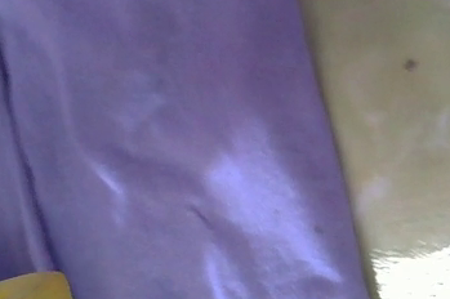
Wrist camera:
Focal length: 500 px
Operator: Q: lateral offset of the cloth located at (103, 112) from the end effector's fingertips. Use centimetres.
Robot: left by 7.5
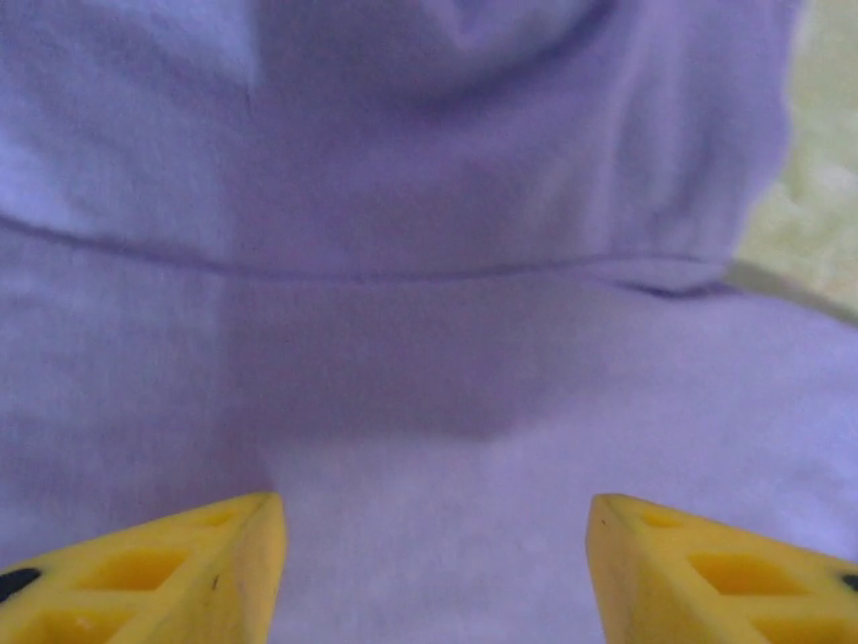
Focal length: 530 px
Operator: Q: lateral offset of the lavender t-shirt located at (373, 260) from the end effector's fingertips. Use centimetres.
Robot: left by 1.2
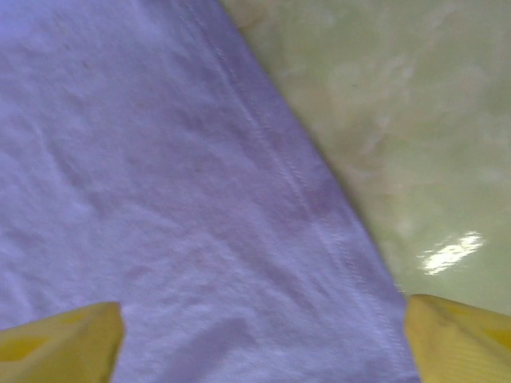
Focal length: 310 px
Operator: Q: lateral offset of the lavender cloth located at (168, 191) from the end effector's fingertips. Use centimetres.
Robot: left by 5.6
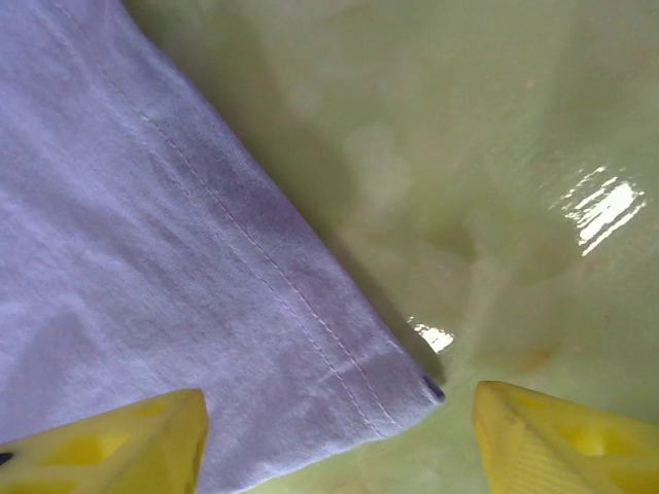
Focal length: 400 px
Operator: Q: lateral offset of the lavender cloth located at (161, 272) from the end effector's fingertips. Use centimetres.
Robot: left by 5.2
